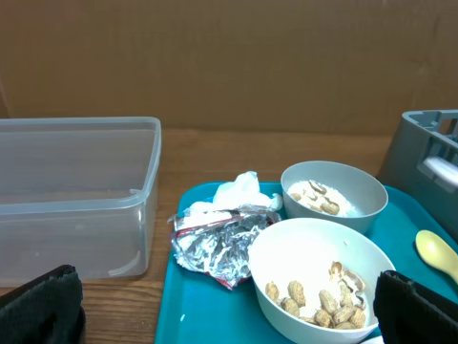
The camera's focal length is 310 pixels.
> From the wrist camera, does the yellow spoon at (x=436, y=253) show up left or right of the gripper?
Right
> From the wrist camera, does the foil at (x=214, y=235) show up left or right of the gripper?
Left
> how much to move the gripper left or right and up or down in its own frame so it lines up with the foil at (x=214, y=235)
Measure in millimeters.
Left by 14 mm; down by 119 mm
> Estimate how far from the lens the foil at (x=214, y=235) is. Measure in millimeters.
308 mm
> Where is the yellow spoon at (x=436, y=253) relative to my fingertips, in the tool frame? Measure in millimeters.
Right by 215 mm; down by 142 mm; forward by 178 mm
